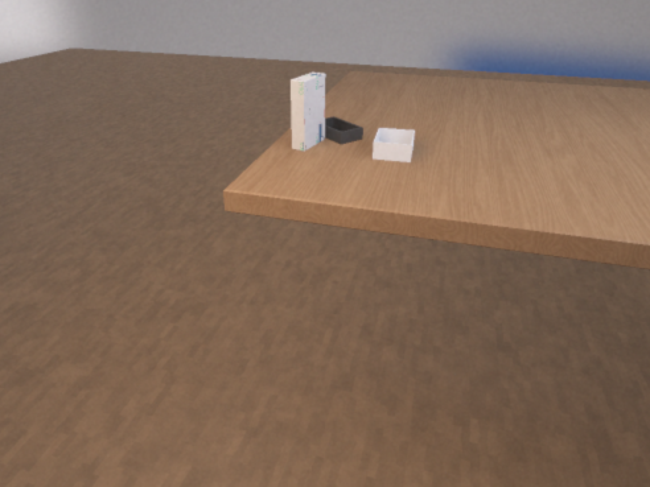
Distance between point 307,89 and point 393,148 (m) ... 0.140 m
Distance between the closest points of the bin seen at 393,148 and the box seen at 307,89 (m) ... 0.081 m
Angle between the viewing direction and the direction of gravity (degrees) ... 58 deg
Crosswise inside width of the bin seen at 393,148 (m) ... 0.048 m
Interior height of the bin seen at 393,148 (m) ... 0.023 m
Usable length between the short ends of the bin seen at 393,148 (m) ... 0.060 m
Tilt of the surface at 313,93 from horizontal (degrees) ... 90 deg
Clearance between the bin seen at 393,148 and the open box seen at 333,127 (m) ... 0.029 m
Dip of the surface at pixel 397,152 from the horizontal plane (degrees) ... 90 deg
